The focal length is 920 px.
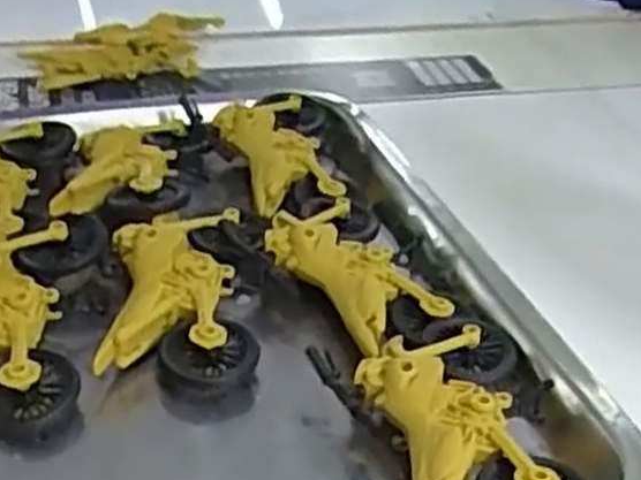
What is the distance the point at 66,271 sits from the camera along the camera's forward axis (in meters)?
0.389

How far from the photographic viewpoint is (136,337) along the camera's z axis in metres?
0.352

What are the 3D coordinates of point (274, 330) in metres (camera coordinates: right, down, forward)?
(-0.020, 0.040, 0.397)

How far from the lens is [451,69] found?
62.7cm

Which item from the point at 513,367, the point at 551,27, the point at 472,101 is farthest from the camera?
the point at 551,27

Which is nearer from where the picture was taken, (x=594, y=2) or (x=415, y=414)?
(x=415, y=414)

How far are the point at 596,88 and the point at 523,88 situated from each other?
0.174ft

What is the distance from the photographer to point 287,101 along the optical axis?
1.716ft

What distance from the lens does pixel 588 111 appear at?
0.599 metres

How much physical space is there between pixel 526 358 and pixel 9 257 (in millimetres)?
214

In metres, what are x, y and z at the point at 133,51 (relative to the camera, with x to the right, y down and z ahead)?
(-0.114, -0.115, 0.579)

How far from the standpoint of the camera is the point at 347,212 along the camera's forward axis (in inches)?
17.02

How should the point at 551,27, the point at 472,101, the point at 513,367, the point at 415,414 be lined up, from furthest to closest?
the point at 551,27 → the point at 472,101 → the point at 513,367 → the point at 415,414

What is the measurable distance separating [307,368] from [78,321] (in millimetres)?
94

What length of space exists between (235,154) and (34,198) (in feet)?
0.334

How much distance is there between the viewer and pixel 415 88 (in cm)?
60.5

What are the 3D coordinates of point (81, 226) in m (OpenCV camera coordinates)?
(-0.103, -0.005, 0.402)

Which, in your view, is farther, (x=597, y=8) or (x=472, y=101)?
(x=597, y=8)

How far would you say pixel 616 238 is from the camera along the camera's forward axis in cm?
47.8

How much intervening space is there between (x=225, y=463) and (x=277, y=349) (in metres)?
0.069

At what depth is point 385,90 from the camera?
593 mm

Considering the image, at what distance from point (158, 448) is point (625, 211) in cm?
29.3

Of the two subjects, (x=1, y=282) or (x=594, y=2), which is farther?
(x=594, y=2)
